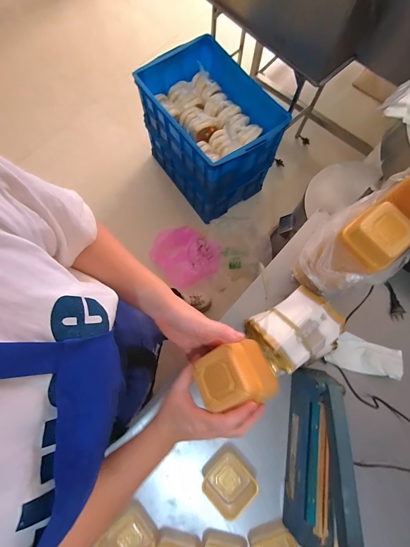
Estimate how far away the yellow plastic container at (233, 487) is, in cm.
52.7
